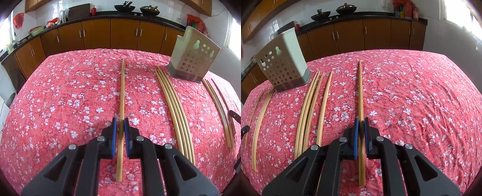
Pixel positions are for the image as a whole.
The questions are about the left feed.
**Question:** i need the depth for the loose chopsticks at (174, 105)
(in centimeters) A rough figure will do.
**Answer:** 15 cm.

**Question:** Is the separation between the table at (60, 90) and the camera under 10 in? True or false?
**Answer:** True.

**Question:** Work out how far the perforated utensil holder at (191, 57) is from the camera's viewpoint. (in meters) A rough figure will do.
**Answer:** 0.16 m.

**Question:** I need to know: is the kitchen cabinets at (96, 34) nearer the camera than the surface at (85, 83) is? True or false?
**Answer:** False.

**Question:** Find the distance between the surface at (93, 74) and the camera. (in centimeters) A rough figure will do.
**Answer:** 20 cm.

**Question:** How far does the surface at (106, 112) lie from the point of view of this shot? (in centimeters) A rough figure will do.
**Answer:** 14 cm.

